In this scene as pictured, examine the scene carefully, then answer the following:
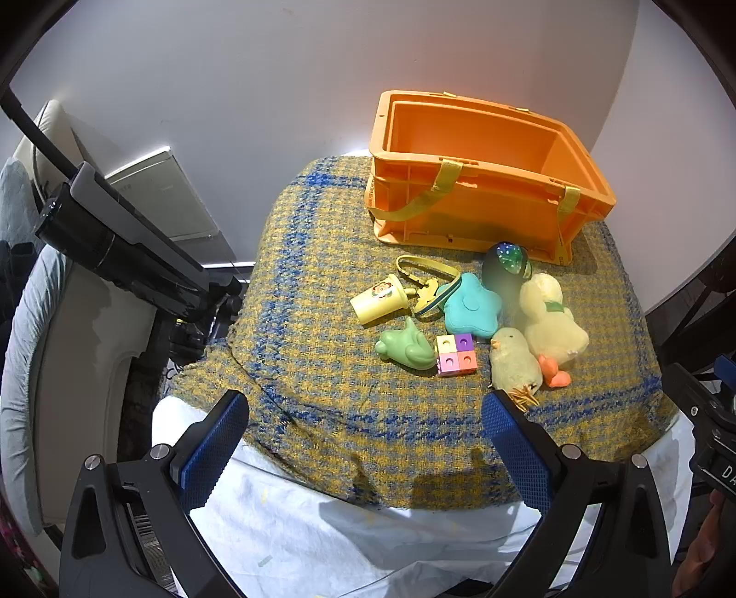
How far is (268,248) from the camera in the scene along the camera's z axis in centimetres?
35.0

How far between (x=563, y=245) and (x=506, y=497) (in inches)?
11.57

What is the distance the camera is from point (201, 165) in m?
0.477

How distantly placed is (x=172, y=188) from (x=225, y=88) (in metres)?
0.325

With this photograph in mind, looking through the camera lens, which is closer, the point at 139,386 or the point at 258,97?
the point at 258,97

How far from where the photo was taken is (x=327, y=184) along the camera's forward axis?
392 mm

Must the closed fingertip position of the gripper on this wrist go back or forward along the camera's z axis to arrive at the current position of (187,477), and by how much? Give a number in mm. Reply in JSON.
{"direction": "back", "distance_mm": 73}

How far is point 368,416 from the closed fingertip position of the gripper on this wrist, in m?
0.140

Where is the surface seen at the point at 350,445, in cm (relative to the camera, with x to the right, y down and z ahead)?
(-1.2, 12.8, 23.7)

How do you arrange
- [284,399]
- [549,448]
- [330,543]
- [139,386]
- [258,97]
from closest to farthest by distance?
[549,448] < [330,543] < [284,399] < [258,97] < [139,386]

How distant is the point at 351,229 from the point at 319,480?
28.8 centimetres

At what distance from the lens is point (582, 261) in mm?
299

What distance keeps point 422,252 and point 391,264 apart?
4.0 centimetres

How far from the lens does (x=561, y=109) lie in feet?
0.981

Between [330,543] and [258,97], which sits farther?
[258,97]

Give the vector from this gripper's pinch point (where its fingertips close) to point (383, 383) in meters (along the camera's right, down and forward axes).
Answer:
(0.020, 0.040, 0.138)

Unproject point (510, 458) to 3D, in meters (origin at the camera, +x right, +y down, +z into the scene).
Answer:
(0.053, 0.055, 0.082)

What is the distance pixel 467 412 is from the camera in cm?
24.7

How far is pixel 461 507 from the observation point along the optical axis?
206 millimetres

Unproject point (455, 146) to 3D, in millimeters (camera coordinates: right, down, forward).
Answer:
(131, -228, 342)

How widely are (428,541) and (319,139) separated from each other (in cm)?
59.2

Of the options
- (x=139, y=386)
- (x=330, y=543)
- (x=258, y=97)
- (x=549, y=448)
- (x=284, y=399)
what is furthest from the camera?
(x=139, y=386)

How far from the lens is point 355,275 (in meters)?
0.323

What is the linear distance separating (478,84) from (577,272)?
32.2cm

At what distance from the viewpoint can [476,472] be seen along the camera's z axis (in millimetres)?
223

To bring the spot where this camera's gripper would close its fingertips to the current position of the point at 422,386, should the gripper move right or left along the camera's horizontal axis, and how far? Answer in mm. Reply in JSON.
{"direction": "right", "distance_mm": 57}
